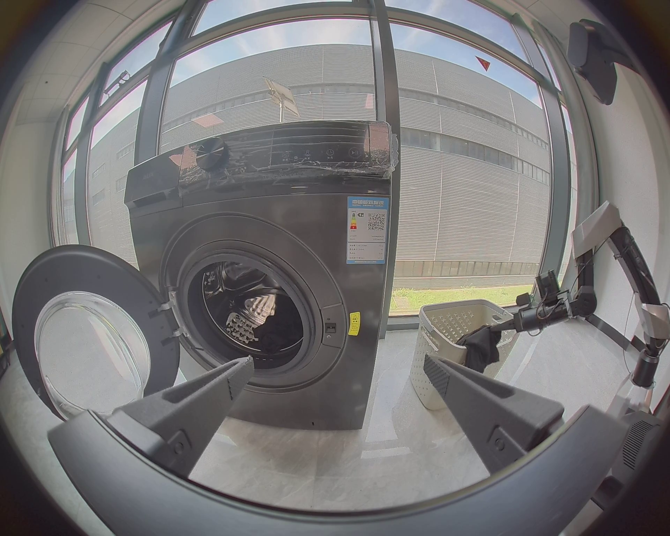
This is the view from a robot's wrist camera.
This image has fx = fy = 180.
farther from viewpoint the spot at <271, 380> vs the spot at <449, 302>:
the spot at <449, 302>
farther from viewpoint the spot at <292, 284> vs the spot at <408, 128>:
the spot at <408, 128>
Distance (the spot at <353, 221>, the spot at <292, 284>):
156 mm
sensor-to-spot at <353, 221> distance:
283 mm
